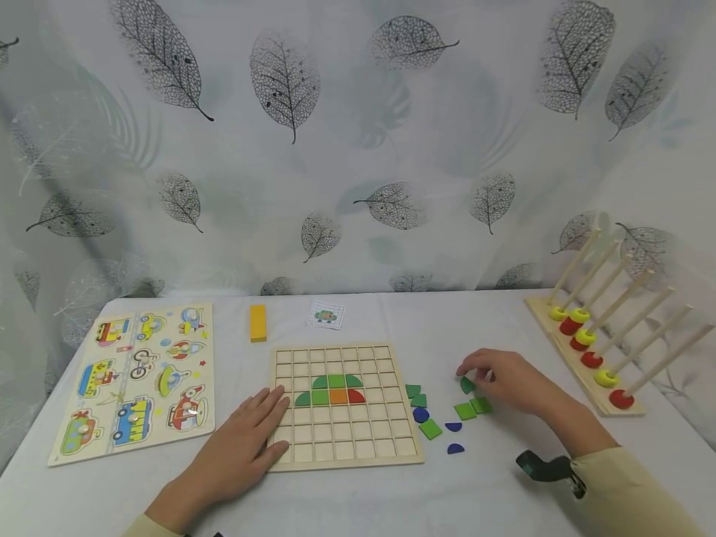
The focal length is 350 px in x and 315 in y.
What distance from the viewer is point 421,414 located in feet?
1.846

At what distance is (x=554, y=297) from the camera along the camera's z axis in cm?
77.1

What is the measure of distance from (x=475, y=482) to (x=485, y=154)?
55.4 cm

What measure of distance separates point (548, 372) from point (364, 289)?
37.2 centimetres

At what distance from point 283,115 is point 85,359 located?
574 millimetres

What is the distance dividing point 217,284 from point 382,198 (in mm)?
396

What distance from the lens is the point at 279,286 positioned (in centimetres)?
74.1

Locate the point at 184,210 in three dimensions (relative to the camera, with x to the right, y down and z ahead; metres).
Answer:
(-0.319, -0.119, 0.621)

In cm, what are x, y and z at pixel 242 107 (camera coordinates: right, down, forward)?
(-16.9, -26.2, 50.1)

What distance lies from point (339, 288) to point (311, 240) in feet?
0.504

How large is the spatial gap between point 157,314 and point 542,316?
30.38 inches

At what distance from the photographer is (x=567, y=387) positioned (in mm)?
623

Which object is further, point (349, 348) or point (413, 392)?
point (349, 348)

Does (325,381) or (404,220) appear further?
(404,220)

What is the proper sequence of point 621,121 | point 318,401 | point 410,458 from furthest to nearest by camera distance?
point 621,121 → point 318,401 → point 410,458

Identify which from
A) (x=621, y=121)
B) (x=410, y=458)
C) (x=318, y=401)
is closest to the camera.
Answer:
(x=410, y=458)

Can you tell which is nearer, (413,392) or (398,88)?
(398,88)

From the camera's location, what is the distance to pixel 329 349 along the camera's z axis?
25.39 inches

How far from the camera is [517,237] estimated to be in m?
0.757

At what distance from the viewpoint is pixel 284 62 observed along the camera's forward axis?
47.7 cm

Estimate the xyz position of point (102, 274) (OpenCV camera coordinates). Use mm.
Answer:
(-506, 12, 650)

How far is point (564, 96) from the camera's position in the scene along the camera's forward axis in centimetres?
55.2

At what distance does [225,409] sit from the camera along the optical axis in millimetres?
535
